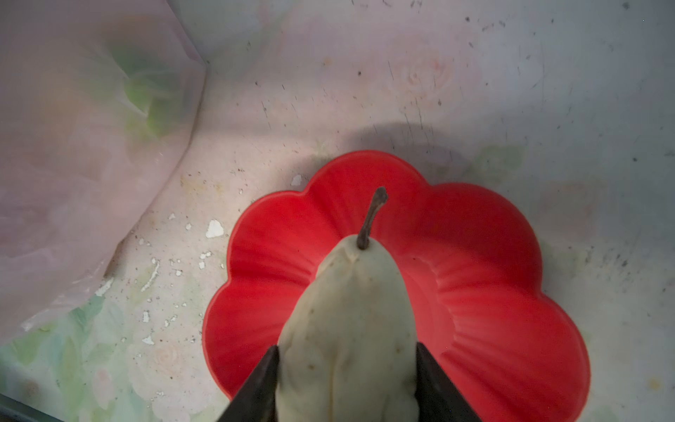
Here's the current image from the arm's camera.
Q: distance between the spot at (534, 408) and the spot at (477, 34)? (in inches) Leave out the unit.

10.3

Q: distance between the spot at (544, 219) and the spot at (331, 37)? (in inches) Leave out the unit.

9.2

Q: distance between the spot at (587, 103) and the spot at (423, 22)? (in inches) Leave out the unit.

5.6

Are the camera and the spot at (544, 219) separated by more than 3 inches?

yes

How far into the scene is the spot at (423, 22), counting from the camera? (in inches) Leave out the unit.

8.0

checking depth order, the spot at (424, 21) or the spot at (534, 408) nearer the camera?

spot at (534, 408)

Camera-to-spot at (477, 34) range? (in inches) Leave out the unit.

7.7

